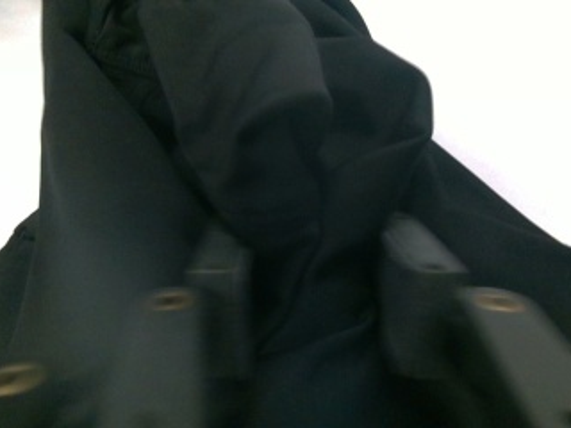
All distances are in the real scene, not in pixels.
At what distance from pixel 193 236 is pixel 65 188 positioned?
42 millimetres

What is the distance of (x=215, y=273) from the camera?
0.250 feet

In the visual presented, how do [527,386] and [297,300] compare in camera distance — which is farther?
[297,300]

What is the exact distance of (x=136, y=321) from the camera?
0.211 feet

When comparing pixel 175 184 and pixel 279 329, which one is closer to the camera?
pixel 279 329

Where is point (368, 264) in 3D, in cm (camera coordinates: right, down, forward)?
(2.2, 1.3, 10.4)

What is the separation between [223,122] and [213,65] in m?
0.015

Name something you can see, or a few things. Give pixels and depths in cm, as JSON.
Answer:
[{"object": "black cloth", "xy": [254, 115], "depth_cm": 8.4}]

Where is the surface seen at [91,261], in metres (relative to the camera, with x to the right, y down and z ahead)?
(-0.049, 0.012, 0.097)

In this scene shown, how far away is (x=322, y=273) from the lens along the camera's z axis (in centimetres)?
9.7

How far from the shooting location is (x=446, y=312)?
0.247 ft

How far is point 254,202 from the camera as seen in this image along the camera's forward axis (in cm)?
9.1

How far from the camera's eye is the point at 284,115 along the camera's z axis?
0.084m

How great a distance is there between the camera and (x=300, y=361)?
0.302 ft

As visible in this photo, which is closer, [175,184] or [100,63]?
[175,184]

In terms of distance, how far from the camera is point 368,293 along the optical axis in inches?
3.97

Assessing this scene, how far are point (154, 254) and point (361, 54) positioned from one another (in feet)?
0.307

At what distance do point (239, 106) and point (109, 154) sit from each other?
5.7 cm
